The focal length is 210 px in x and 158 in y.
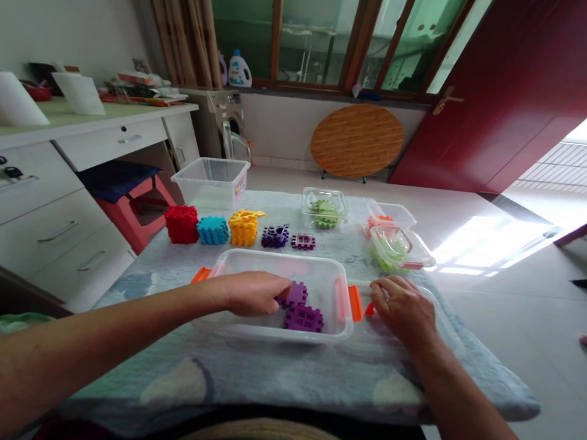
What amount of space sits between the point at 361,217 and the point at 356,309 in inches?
15.62

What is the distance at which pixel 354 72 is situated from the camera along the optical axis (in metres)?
1.59

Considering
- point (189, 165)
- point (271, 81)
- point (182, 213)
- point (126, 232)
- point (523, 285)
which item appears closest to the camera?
point (182, 213)

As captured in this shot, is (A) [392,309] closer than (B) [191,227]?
Yes

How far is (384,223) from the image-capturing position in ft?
1.67

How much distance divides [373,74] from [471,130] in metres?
1.50

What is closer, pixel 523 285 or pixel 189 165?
pixel 189 165

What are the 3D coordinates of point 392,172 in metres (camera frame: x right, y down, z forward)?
(1.038, -0.672, 2.183)

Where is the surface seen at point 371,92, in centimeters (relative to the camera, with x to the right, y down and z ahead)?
(66.9, -144.9, 172.7)

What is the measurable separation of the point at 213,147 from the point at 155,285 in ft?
4.24

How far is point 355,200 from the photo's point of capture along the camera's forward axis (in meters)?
0.73

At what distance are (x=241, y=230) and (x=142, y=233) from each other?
0.78m

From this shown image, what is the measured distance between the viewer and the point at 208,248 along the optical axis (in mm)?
460

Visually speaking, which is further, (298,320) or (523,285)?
(523,285)

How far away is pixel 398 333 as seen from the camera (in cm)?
30.7

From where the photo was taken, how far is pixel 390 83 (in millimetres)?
1777

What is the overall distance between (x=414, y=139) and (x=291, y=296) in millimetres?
2184

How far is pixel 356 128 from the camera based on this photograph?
68.32 inches

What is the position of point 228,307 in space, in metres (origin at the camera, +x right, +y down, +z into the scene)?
(-0.068, 0.121, 0.225)

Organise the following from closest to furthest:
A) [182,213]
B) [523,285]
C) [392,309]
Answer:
[392,309], [182,213], [523,285]

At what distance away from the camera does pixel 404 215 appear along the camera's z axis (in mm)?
538

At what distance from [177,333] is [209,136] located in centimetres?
139.0

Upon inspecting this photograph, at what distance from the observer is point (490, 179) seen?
2336mm
